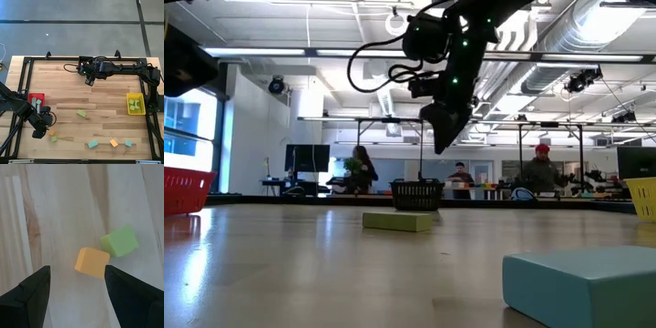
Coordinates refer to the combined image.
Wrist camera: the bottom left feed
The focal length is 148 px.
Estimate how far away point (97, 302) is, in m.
0.192
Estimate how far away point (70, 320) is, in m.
0.186
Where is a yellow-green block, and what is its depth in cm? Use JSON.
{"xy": [119, 240], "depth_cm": 17.0}
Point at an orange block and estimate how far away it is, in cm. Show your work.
Pixel: (91, 262)
Edges: (88, 274), (96, 249)
Size in pixels = √((96 - 88)² + (274 - 249)²) = 26 px
Real size ≈ 3.0 cm
Distance from the camera = focal length · real size / size in pixels = 148 · 3.0 / 26 = 17.1 cm
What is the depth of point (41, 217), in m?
0.193
